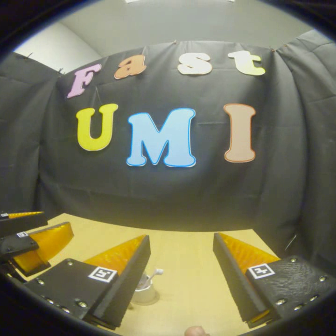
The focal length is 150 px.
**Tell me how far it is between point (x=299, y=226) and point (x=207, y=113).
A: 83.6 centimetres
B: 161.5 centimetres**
A

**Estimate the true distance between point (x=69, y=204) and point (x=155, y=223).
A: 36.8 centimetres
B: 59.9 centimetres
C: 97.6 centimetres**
B

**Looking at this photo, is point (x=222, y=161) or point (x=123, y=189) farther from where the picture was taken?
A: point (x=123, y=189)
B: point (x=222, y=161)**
A

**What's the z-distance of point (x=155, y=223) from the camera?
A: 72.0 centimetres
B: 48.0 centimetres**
A

